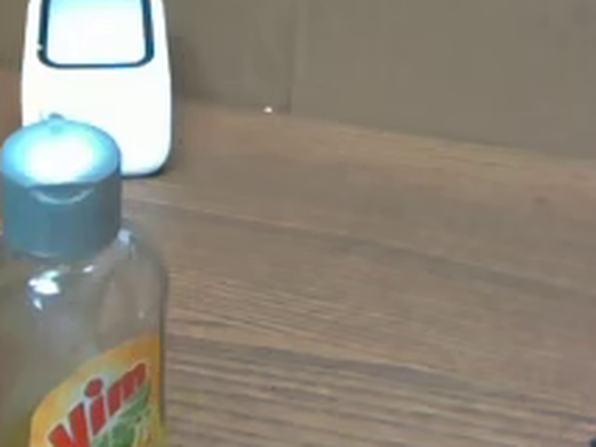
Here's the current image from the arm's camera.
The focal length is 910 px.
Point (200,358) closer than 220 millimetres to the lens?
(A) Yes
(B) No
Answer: (B) No
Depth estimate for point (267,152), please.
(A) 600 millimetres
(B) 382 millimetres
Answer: (A) 600 millimetres
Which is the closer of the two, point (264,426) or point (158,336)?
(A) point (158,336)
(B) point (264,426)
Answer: (A) point (158,336)
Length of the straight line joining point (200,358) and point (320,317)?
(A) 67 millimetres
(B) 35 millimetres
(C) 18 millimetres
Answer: (A) 67 millimetres
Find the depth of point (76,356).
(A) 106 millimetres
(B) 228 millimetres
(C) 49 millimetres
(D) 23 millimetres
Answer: (B) 228 millimetres
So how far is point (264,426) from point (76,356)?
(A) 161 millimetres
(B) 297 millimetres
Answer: (A) 161 millimetres
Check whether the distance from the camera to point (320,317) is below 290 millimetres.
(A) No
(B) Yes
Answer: (A) No
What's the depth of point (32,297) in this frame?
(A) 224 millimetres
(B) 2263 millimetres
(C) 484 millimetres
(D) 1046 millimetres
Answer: (A) 224 millimetres
